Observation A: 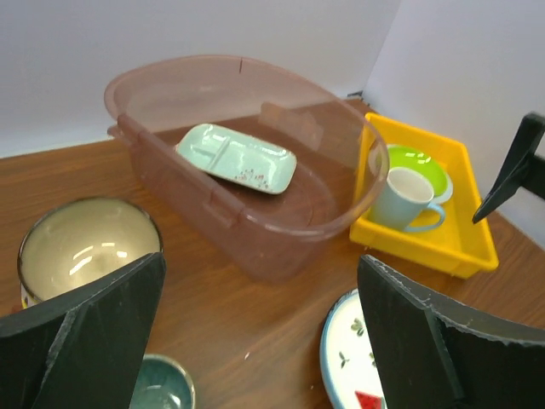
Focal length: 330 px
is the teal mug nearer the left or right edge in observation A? Right
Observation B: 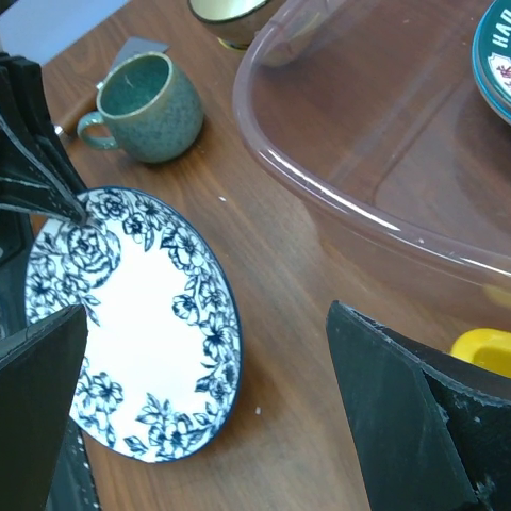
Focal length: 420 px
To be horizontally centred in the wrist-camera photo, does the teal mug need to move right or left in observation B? Right
